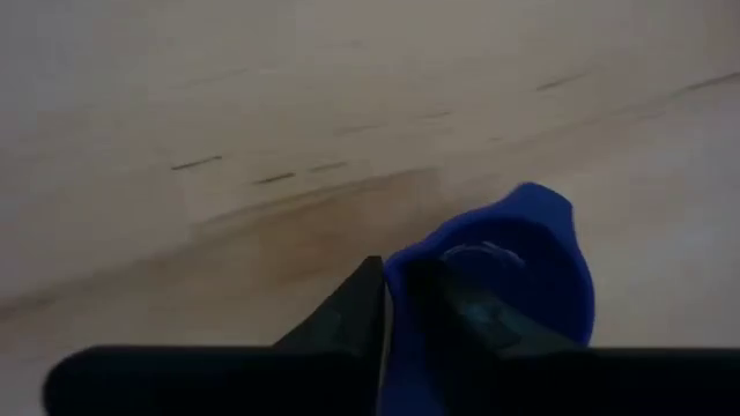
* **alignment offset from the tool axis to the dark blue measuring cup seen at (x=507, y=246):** Right: 2.8 cm and up: 0.9 cm.
